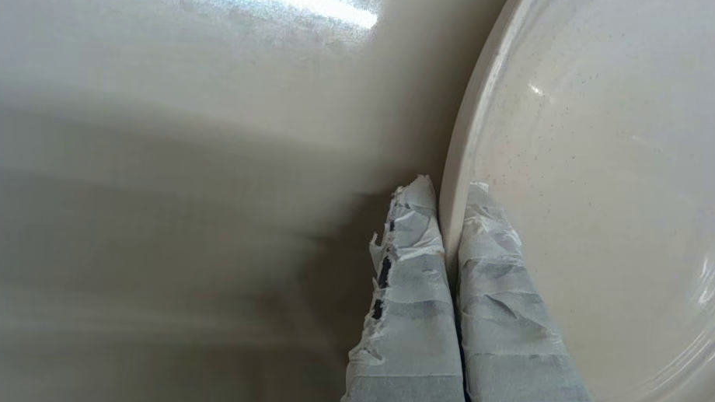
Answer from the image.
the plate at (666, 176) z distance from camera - 18.3 centimeters.
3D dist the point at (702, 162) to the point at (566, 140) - 7.2 centimeters.
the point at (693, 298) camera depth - 20.2 centimeters.
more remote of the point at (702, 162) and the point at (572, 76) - The point at (702, 162).
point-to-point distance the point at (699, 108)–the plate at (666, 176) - 2.8 centimeters.
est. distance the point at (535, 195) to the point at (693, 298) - 10.4 centimeters.
